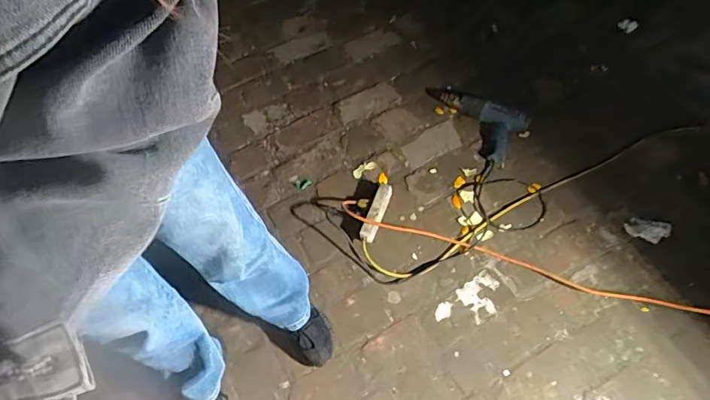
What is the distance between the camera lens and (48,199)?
243 millimetres

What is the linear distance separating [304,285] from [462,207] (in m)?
0.48

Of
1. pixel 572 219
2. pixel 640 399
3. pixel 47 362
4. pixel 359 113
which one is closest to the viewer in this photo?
pixel 47 362

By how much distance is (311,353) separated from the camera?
1.12m

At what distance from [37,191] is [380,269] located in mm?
1056

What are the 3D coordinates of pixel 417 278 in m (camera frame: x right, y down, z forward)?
(0.163, 0.206, 1.249)

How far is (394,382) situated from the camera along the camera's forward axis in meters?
1.14

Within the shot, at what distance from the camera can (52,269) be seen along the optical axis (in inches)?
9.71

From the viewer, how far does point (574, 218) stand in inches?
50.53

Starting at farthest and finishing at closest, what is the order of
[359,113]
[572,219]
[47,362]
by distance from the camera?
[359,113] → [572,219] → [47,362]

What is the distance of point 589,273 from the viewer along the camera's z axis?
4.156ft

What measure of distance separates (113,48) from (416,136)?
4.082ft

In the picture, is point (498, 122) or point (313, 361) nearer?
point (313, 361)

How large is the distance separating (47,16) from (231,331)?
1.10 m

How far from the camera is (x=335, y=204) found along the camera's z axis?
132.0cm

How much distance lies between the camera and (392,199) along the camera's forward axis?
1348mm

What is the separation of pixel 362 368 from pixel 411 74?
89.4cm

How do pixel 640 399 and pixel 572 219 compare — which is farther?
pixel 572 219

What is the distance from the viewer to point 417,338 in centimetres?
118.4

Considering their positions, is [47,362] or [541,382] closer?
[47,362]

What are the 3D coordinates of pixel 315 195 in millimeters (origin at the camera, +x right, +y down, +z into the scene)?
(-113, -12, 1360)

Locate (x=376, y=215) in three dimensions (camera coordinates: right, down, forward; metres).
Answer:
(0.057, 0.041, 1.271)

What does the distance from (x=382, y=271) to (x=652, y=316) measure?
2.191 ft
